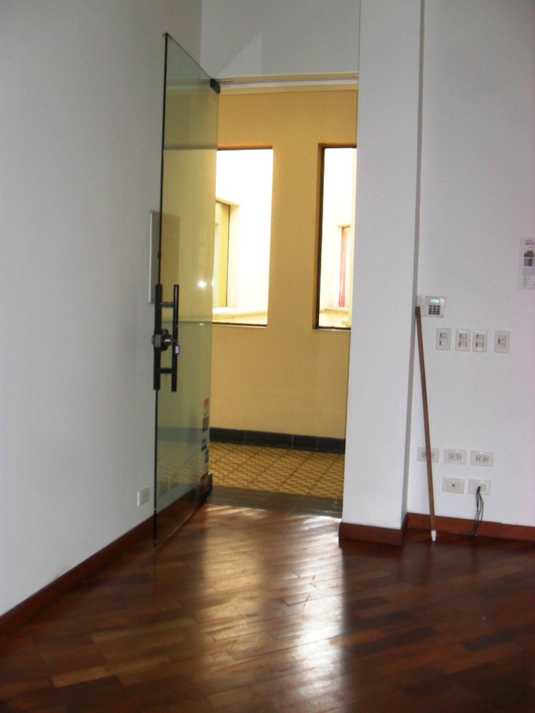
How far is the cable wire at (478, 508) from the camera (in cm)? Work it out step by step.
Edges: (480, 486), (472, 537)
Actual size: about 27.4 cm
Size in pixels = sqrt((480 - 472)^2 + (537 - 486)^2) = 52 px
Focal length: about 720 px
Distance from the camera = focal length * actual size / size in pixels = 720 * 27.4 / 52 = 379.4 cm
